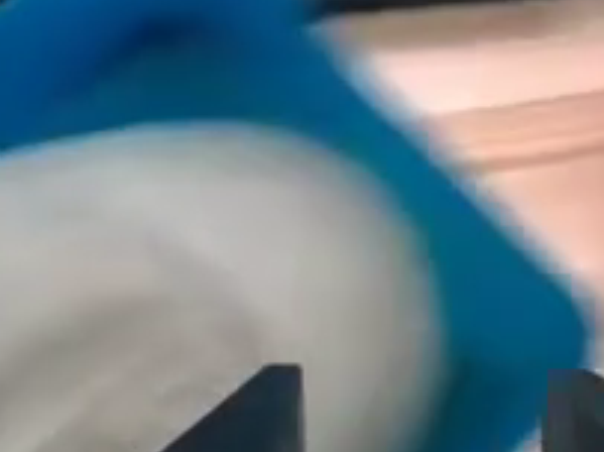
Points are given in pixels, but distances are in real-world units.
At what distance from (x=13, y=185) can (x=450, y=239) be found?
0.134m

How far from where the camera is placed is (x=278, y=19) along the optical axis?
294mm

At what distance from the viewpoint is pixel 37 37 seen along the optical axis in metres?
0.292

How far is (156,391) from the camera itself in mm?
212

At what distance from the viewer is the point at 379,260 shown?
0.280 meters

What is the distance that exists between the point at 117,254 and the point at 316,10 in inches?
6.26

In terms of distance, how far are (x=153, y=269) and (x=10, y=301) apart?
33mm

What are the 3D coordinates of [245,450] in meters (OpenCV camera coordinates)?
(-0.005, 0.019, 0.082)

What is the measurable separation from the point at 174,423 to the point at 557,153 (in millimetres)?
199

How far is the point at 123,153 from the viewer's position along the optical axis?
9.43 inches

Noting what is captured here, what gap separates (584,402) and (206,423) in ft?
0.118

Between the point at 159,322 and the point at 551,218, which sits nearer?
the point at 159,322

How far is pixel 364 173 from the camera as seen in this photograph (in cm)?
30.4

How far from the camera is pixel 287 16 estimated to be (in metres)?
0.290

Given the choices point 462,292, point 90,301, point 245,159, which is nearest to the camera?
point 90,301

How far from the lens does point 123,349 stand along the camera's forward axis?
212 mm

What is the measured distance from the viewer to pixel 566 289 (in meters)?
0.272

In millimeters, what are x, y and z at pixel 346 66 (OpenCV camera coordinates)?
(13, -46, 283)

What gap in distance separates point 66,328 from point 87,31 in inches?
5.22

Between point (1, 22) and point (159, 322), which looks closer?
point (159, 322)

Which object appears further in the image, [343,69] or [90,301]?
[343,69]

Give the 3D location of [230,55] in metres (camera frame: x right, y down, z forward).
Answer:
(-0.023, -0.056, 0.322)

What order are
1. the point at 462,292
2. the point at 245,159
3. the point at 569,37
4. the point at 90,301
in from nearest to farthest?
the point at 90,301, the point at 245,159, the point at 462,292, the point at 569,37
